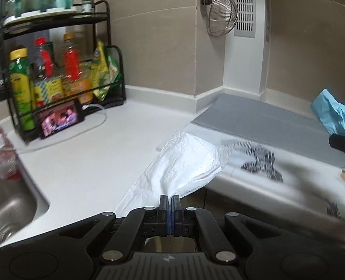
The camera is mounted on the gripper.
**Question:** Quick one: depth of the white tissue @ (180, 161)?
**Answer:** 0.163 meters

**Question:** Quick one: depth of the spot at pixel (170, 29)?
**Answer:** 0.529 meters

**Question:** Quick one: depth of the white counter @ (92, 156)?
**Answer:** 0.415 meters

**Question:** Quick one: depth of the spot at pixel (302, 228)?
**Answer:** 0.271 meters

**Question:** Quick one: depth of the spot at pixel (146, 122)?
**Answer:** 0.565 meters

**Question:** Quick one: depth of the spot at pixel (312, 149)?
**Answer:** 0.423 meters

